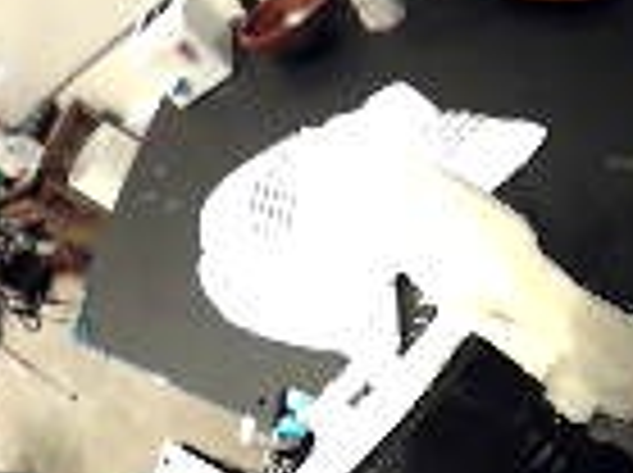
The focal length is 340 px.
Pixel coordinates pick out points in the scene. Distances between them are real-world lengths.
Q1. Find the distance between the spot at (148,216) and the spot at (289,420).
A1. 0.482 meters

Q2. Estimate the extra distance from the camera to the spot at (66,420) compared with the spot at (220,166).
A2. 0.999 meters

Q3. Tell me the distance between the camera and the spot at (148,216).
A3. 0.635 meters

